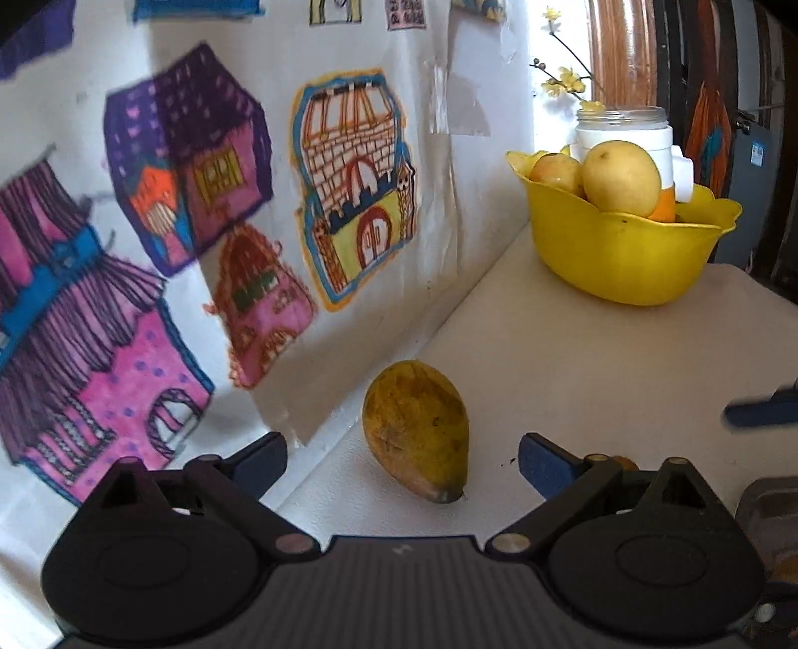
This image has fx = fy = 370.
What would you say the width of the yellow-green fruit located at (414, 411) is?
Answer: Roughly 2 inches
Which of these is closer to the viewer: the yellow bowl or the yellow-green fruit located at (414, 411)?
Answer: The yellow-green fruit
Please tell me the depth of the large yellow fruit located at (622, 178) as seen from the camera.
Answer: Roughly 7 inches
